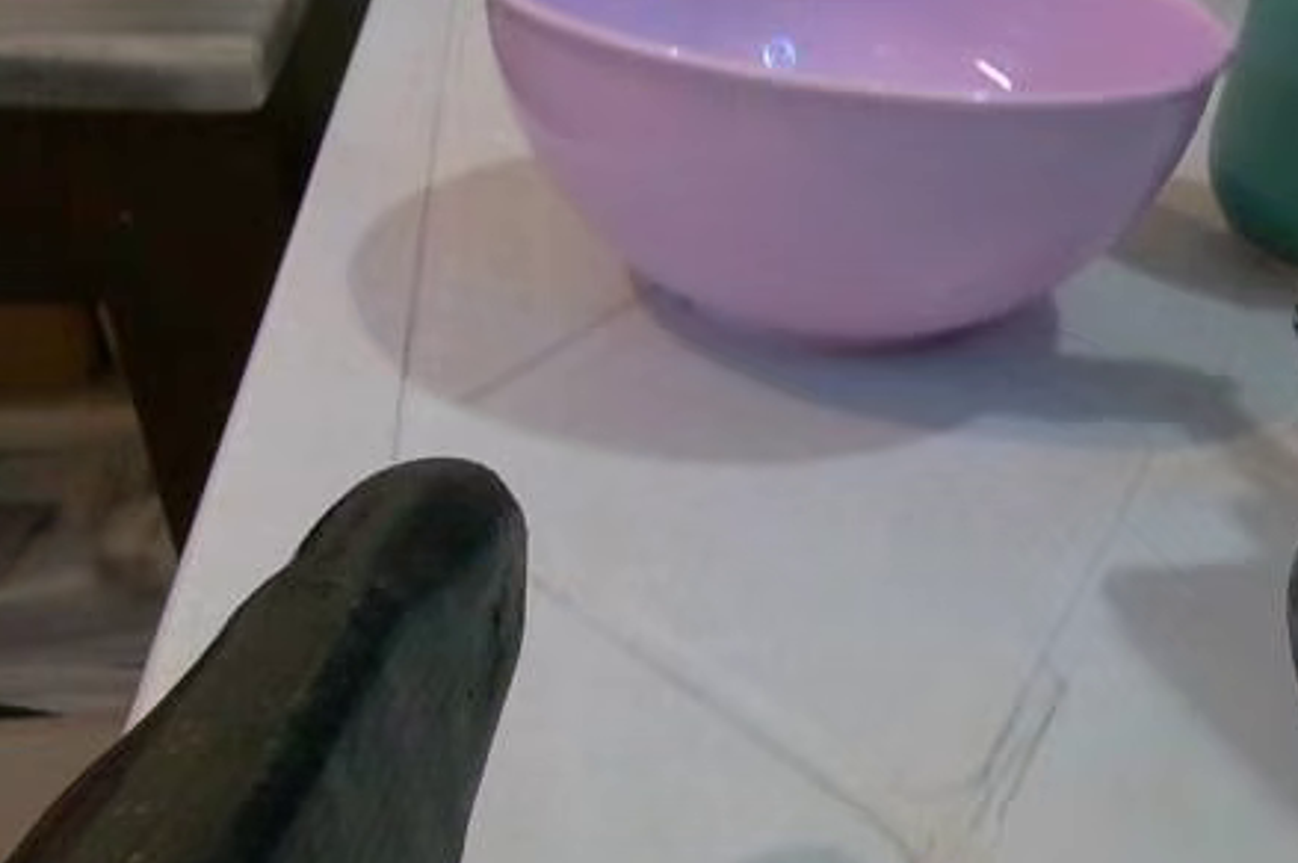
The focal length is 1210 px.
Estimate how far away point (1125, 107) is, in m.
0.209
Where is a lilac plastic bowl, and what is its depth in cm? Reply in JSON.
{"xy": [850, 128], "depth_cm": 19.6}
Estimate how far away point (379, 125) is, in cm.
34.4
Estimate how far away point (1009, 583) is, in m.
0.213
